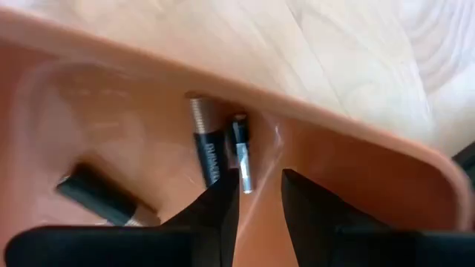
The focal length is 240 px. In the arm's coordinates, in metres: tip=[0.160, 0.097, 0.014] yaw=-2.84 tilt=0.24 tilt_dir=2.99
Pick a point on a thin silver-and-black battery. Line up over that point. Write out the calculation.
Thin silver-and-black battery: at (240, 151)
Where the gripper would land: (247, 145)
Gap right in the image ≈ -0.004 m
Gap up in the image ≈ -0.003 m
Image right, in the arm's axes = (cos(yaw), sin(yaw)) = (cos(-2.84), sin(-2.84)) = (-0.955, -0.297)
Image up, in the arm's axes = (-sin(yaw), cos(yaw)) = (0.297, -0.955)
Move = gap right × image right + gap up × image up = -0.004 × (-0.955, -0.297) + (-0.003) × (0.297, -0.955) = (0.003, 0.004) m
Goal = tip + move = (0.160, 0.097) + (0.003, 0.004) = (0.163, 0.101) m
Length of the move = √(0.003² + 0.004²) = 0.005 m
Lined up to begin with (within 0.02 m)? 0.005 < 0.02, so yes
